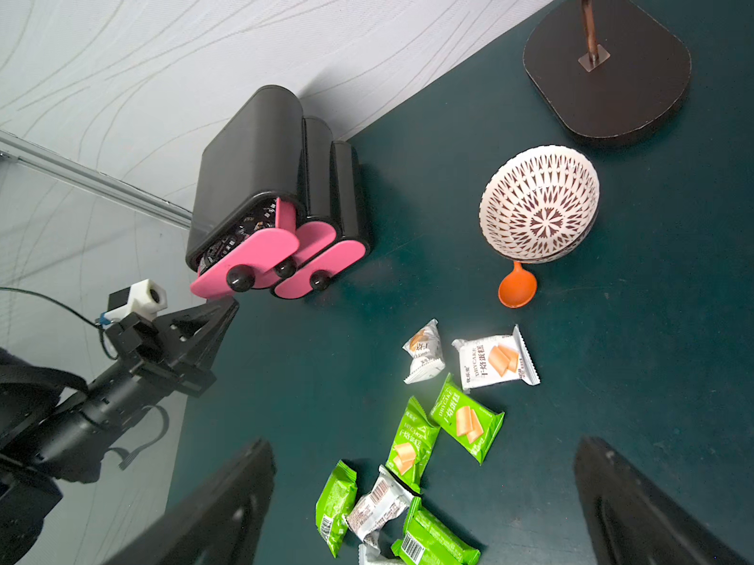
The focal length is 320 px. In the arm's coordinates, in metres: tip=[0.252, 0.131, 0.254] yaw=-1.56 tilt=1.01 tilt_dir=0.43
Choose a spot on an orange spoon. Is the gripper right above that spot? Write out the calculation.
Orange spoon: pixel (517, 288)
Where the gripper would land: (569, 445)
Gap right in the image ≈ -0.025 m
Gap up in the image ≈ 0.144 m
Image right, in the arm's axes = (cos(yaw), sin(yaw)) = (cos(-1.56), sin(-1.56)) = (0.011, -1.000)
Image up, in the arm's axes = (-sin(yaw), cos(yaw)) = (1.000, 0.011)
Move = gap right × image right + gap up × image up = -0.025 × (0.011, -1.000) + 0.144 × (1.000, 0.011) = (0.144, 0.027) m
New position = tip + move = (0.252, 0.131) + (0.144, 0.027) = (0.396, 0.158) m
Length of the move = √(0.144² + 0.027²) = 0.147 m
Lined up (within 0.02 m)? 0.147 ≥ 0.02, so no
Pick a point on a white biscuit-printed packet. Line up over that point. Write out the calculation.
White biscuit-printed packet: pixel (495, 360)
Where the gripper would land: (569, 445)
Gap right in the image ≈ -0.056 m
Gap up in the image ≈ 0.074 m
Image right, in the arm's axes = (cos(yaw), sin(yaw)) = (cos(-1.56), sin(-1.56)) = (0.011, -1.000)
Image up, in the arm's axes = (-sin(yaw), cos(yaw)) = (1.000, 0.011)
Move = gap right × image right + gap up × image up = -0.056 × (0.011, -1.000) + 0.074 × (1.000, 0.011) = (0.073, 0.057) m
New position = tip + move = (0.252, 0.131) + (0.073, 0.057) = (0.325, 0.188) m
Length of the move = √(0.073² + 0.057²) = 0.093 m
Lined up already (within 0.02 m)? 0.093 ≥ 0.02, so no
